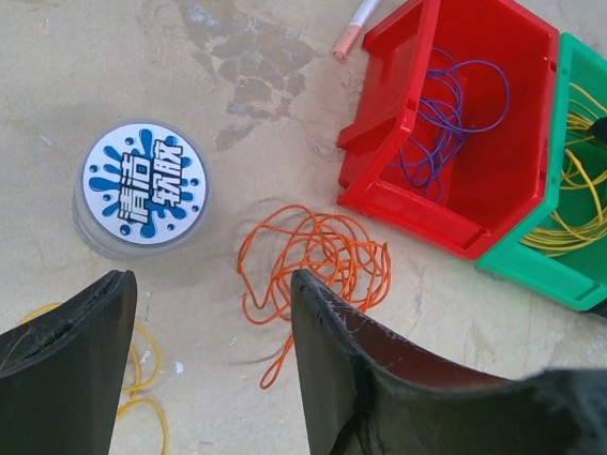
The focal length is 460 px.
the depth move for the green bin @ (580,277) to reach the round printed lid, relative to the camera, is closer
To avoid the round printed lid, the gripper should sidestep right.
Relative to the red bin @ (460,18), the gripper is on the left.
